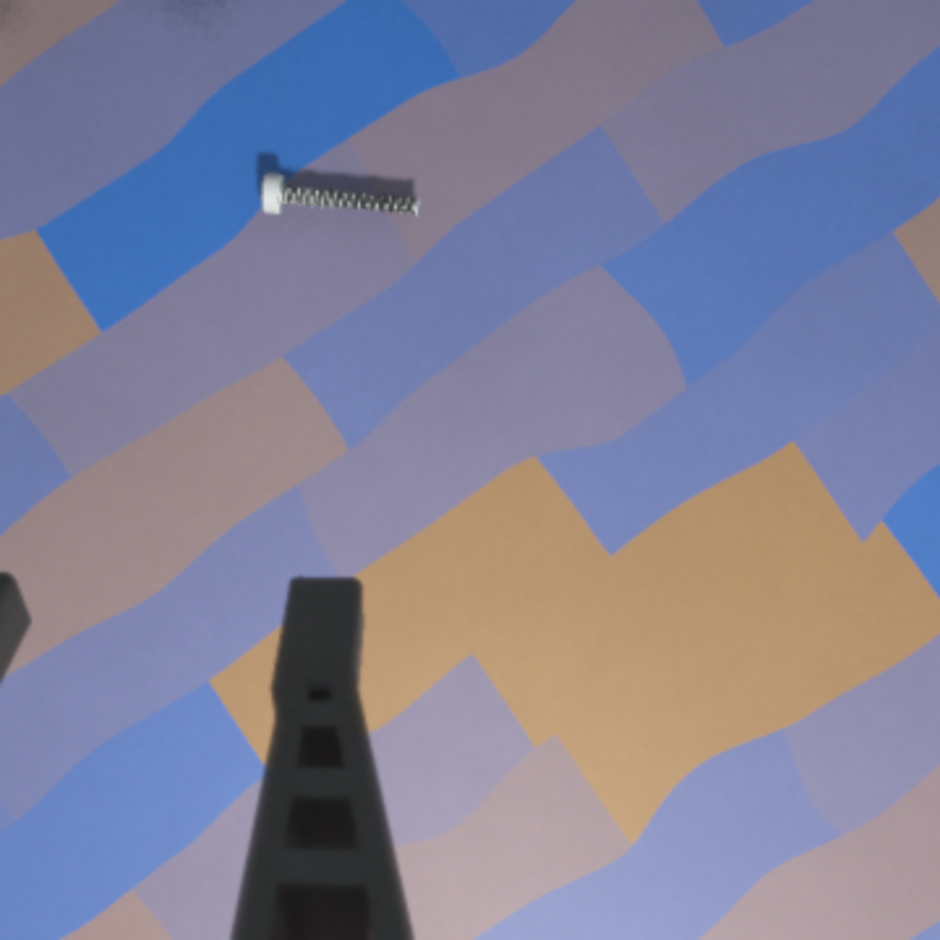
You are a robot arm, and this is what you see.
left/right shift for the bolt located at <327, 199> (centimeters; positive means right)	0.7
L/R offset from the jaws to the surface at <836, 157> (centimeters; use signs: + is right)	13.9
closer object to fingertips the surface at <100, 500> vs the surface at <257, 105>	surface at <100, 500>
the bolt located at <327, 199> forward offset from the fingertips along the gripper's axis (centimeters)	14.1
